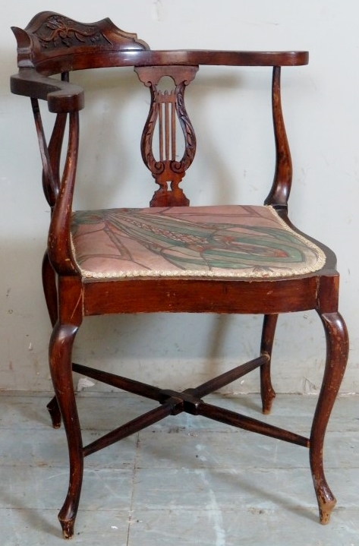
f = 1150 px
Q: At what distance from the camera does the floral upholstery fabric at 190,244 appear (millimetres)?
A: About 1949 mm from the camera.
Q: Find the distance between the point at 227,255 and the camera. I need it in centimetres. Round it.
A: Estimated at 190 cm.
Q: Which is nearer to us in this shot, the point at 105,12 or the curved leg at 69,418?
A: Looks like the curved leg at 69,418.
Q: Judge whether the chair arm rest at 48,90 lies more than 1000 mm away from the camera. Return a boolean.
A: True
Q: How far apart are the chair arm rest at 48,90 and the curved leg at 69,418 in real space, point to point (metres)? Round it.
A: Looks like 0.54 m.
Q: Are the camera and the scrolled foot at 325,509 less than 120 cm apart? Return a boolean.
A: False
